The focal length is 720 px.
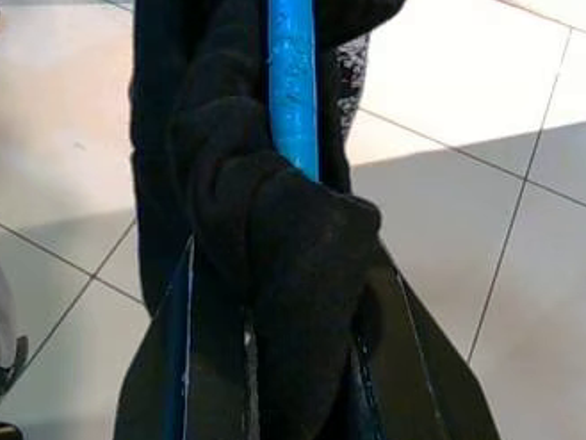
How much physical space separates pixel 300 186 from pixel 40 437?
0.894 metres

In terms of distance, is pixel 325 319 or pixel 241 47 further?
pixel 241 47

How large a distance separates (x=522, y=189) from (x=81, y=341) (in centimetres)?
71.9

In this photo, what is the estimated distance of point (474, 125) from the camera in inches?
49.24

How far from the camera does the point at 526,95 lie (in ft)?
4.289

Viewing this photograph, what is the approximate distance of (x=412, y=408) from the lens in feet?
0.223

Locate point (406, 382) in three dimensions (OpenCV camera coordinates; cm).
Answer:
(1.0, 1.4, 6.9)

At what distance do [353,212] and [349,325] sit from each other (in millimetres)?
11

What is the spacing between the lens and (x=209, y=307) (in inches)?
2.84

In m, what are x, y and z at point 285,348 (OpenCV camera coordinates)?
(-0.001, 0.012, 0.071)

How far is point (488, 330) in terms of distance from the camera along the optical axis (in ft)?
3.465

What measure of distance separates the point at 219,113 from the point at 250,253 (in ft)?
0.083

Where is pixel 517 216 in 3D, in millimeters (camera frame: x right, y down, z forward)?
(344, -10, 1163)

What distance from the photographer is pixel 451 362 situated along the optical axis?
7.3 centimetres

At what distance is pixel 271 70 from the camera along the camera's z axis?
108 mm

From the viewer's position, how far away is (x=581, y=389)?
103.4 cm

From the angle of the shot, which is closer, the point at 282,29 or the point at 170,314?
the point at 170,314

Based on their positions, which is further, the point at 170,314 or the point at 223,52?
the point at 223,52

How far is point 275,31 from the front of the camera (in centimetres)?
11.1

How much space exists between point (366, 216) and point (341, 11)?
0.064 metres
